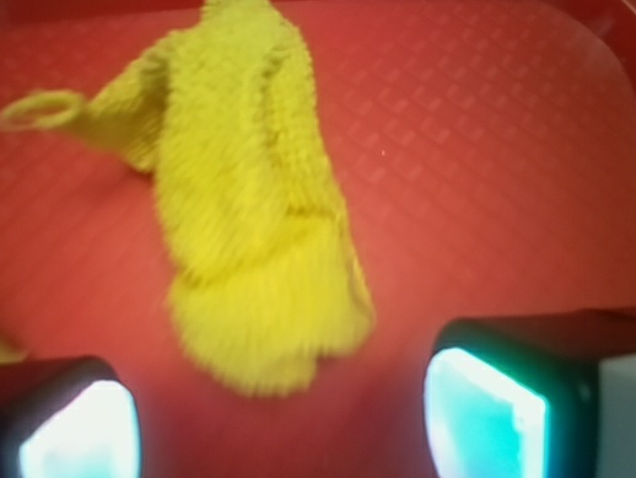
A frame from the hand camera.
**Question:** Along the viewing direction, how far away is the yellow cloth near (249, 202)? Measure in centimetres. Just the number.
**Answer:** 7.3

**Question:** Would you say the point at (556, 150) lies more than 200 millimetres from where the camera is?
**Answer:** nope

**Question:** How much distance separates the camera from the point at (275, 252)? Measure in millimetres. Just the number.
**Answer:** 73

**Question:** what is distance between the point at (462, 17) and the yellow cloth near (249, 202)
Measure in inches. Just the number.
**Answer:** 4.7

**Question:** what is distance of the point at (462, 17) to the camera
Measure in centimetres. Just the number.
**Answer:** 14.4

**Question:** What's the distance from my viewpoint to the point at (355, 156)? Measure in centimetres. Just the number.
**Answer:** 12.5

